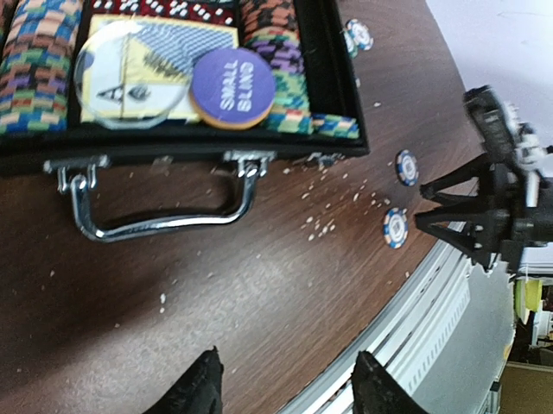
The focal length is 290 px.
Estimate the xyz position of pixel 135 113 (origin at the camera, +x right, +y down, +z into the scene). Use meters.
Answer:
(-0.072, -0.049, 0.122)

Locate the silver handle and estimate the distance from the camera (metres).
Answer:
[155,220], 0.146 metres

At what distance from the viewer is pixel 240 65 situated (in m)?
0.145

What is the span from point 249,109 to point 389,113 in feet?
0.680

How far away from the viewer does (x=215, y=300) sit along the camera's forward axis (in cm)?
17.2

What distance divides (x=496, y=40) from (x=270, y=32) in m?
0.561

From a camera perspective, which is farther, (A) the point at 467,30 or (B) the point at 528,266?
(B) the point at 528,266

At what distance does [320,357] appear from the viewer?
216 millimetres

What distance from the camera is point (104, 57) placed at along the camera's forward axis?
11.2 centimetres

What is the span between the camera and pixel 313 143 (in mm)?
180

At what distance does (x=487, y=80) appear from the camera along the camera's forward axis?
18.21 inches

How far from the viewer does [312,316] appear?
0.214m

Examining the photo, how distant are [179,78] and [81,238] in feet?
0.328

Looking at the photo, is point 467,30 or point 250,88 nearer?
point 250,88

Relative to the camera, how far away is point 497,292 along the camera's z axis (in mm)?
502

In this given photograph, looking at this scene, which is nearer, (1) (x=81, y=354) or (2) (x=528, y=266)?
(1) (x=81, y=354)

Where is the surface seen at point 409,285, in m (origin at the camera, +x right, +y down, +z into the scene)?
(0.136, 0.077, 0.291)

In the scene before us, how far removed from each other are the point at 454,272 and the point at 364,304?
20.3cm
